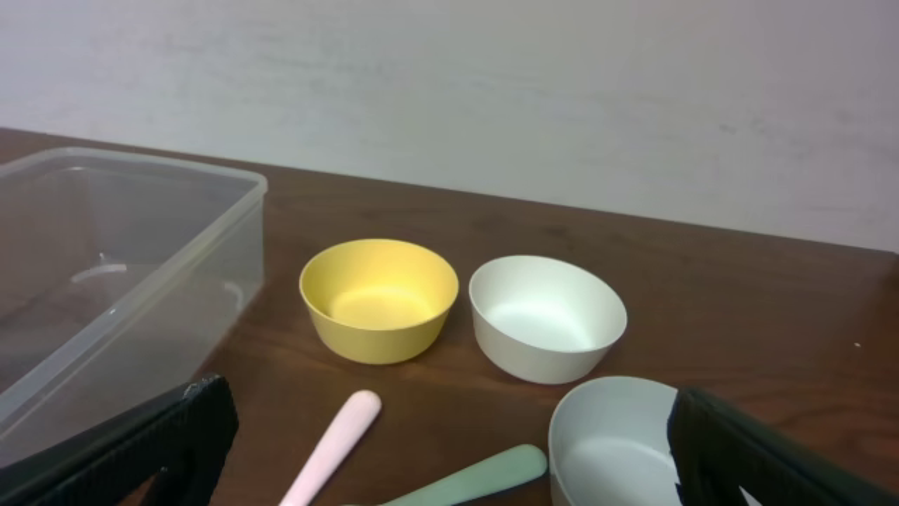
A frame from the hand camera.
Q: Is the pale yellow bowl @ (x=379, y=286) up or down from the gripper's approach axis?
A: down
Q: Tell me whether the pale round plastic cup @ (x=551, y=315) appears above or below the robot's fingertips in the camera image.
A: above
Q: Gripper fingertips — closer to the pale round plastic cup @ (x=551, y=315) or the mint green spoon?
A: the mint green spoon
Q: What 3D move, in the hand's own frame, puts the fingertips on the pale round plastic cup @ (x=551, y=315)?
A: right by 8.7 cm, down by 13.6 cm, forward by 25.4 cm
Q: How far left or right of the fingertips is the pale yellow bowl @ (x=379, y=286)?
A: left by 5.7 cm
